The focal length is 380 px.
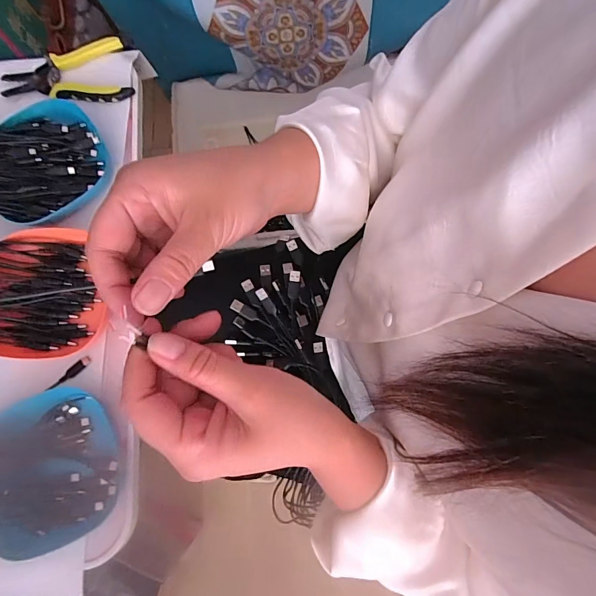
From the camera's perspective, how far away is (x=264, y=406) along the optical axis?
0.20m

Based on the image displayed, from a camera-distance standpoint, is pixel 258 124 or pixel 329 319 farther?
pixel 258 124

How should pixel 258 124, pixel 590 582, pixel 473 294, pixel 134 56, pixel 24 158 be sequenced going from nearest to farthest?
pixel 590 582, pixel 473 294, pixel 24 158, pixel 134 56, pixel 258 124

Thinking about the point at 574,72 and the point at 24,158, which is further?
the point at 24,158

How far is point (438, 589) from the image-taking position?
0.25 meters

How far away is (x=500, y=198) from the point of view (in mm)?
198

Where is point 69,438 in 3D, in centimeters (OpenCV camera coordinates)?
(-22.9, 14.1, 38.3)

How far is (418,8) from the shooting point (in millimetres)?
709

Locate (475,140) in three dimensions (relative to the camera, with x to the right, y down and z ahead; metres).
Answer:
(0.102, -0.091, 0.218)

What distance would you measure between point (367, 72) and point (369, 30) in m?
0.16

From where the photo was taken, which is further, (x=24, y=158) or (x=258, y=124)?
(x=258, y=124)

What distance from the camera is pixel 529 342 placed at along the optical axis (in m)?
0.18

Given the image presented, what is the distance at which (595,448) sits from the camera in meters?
0.15

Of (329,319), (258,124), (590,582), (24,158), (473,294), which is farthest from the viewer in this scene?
(258,124)

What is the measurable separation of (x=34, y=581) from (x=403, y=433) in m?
0.39

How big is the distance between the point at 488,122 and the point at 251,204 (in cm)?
14.1

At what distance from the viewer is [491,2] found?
7.97 inches

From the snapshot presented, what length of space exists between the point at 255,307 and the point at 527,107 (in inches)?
13.01

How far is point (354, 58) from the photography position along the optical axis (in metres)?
0.80

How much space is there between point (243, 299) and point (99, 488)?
0.24 meters

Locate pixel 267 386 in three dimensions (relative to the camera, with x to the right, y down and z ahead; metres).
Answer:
(-0.016, 0.048, 0.205)

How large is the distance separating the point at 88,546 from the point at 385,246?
0.40m

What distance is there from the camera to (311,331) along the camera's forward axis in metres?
0.47
